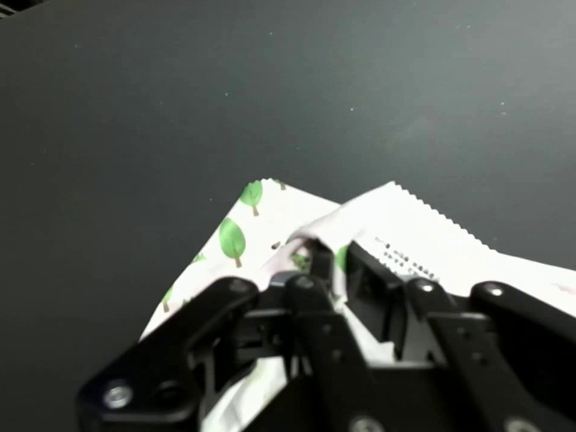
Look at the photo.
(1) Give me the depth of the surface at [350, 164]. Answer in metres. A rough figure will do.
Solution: 0.22
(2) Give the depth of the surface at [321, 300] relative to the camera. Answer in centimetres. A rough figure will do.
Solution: 12
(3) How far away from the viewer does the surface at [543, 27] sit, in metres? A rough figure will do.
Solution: 0.22
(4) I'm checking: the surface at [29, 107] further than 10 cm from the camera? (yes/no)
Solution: yes
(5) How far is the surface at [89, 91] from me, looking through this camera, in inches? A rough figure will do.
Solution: 9
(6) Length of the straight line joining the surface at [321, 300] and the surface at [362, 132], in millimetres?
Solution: 119
